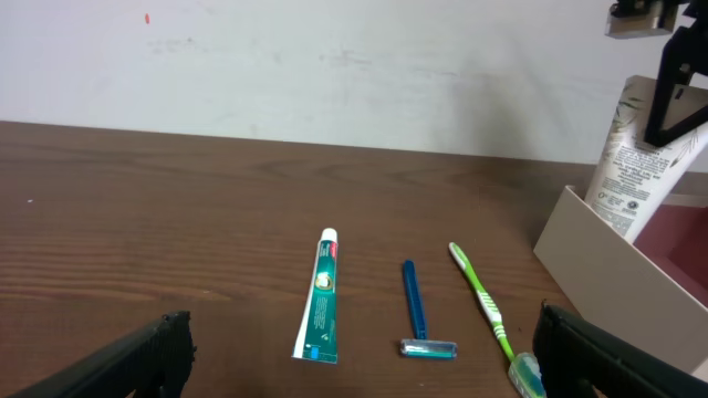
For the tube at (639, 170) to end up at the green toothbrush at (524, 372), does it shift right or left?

left

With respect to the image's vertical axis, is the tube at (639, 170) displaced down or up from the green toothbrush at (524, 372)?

up

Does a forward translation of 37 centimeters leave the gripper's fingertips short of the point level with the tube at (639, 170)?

no

